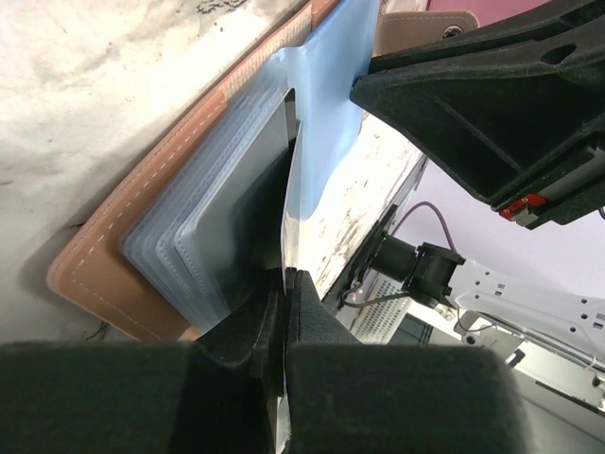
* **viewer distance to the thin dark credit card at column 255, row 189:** 4.3 in
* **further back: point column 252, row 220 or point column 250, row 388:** point column 252, row 220
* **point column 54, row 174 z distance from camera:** 2.6 in
